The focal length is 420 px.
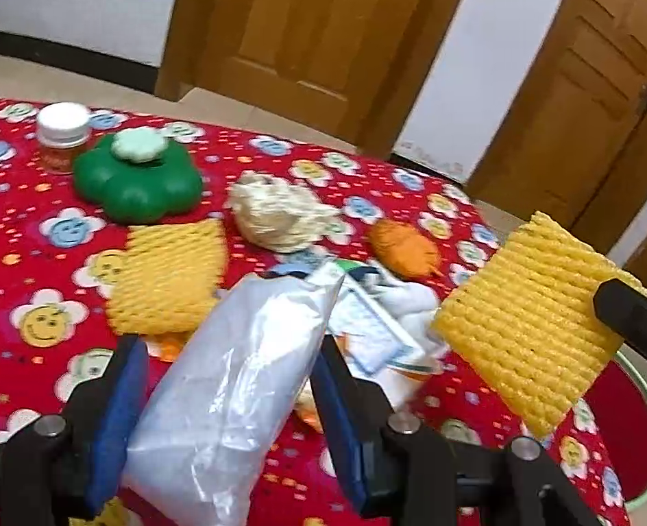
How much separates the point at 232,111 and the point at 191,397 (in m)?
1.735

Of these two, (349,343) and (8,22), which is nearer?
(349,343)

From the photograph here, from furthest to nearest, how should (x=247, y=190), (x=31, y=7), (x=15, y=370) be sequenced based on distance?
(x=31, y=7) > (x=247, y=190) > (x=15, y=370)

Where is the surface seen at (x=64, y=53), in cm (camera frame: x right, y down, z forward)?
(-106.6, -90.3, 138.5)

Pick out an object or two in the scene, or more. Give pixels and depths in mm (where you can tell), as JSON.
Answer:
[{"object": "crumpled cream wrapper", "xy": [279, 212], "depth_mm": 258}, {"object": "white-lidded jar", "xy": [62, 129], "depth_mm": 240}, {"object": "clear plastic bag", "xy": [232, 393]}, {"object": "orange bag", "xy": [406, 249], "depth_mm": 321}, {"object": "green flower-shaped container", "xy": [136, 181], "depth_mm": 255}]

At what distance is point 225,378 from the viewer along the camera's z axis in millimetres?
91

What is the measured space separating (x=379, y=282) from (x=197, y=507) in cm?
20.3

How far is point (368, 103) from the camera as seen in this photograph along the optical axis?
1713mm

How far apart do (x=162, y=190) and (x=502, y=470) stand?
0.256 meters

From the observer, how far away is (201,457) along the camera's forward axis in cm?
8.1

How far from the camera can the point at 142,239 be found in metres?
0.231

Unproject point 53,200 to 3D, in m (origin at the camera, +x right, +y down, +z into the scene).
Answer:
(-0.182, -0.041, 0.242)

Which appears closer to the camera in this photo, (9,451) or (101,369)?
(9,451)

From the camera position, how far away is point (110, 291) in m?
0.215

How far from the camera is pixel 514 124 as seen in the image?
1518 millimetres

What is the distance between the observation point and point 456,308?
17.3 cm

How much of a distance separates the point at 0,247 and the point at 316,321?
0.697ft

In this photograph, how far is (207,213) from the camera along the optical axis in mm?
294
